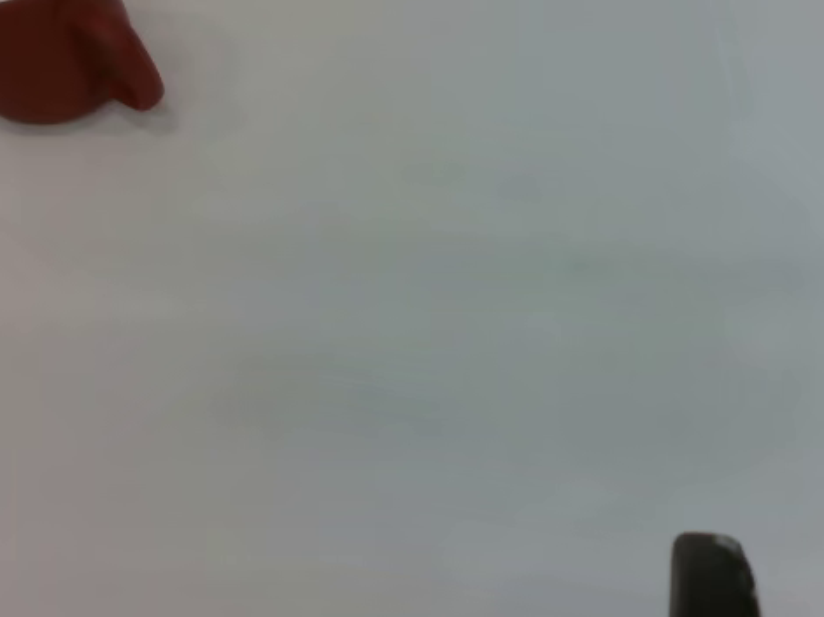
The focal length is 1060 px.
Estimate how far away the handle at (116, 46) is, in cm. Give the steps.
Actual size ≈ 5.5 cm
Edge pixels: (98, 12), (148, 107)
Size in the image = √((148 - 98)² + (107 - 12)²) = 107 px
Depth = focal length · actual size / size in the image = 1060 · 5.5 / 107 = 54.5 cm
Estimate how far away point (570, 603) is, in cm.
45.9
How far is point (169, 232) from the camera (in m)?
0.544
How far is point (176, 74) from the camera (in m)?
0.595
